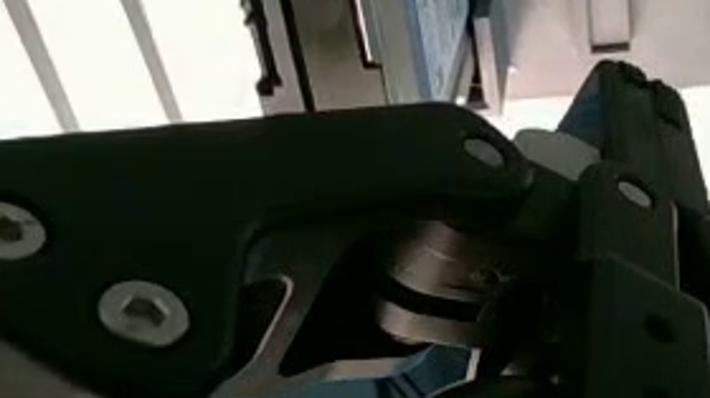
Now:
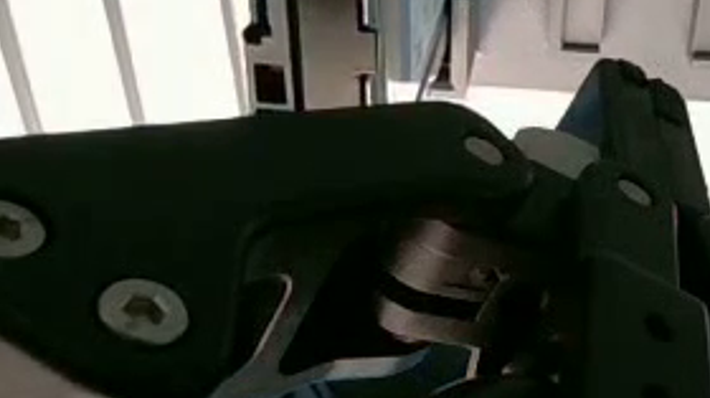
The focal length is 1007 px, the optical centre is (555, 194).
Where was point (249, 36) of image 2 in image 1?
[262, 89]
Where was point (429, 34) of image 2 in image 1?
[451, 58]
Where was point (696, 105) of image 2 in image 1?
out of view
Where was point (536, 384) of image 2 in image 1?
on the gripper
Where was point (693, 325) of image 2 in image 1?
on the gripper
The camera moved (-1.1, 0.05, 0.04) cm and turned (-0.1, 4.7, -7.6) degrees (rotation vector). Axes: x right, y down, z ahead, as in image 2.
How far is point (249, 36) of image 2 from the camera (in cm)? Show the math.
In image 1: (262, 89)
Lens distortion: small
With the camera's turn undone = (262, 89) rotated by (0.1, -4.7, 7.6) degrees = (187, 40)
Shift in x = 187 − 249 = -62 px
Pixels from centre = 187 − 555 = -368 px
Depth = (focal length × move right − pixels from centre × move ahead) ÷ shift = (1007 × (-1.1) − (-368) × 0.04) ÷ (-62) = (-1107.7 − (-14.72)) ÷ (-62) = -1092.98 ÷ (-62) = 17.6 cm
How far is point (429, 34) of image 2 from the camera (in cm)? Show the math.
In image 1: (451, 58)
Lens distortion: small
With the camera's turn undone = (451, 58) rotated by (0.1, -4.7, 7.6) degrees = (386, 36)
Shift in x = 386 − 429 = -43 px
Pixels from centre = 386 − 555 = -169 px
Depth = (focal length × move right − pixels from centre × move ahead) ÷ shift = (1007 × (-1.1) − (-169) × 0.04) ÷ (-43) = (-1107.7 − (-6.76)) ÷ (-43) = -1100.94 ÷ (-43) = 25.6 cm
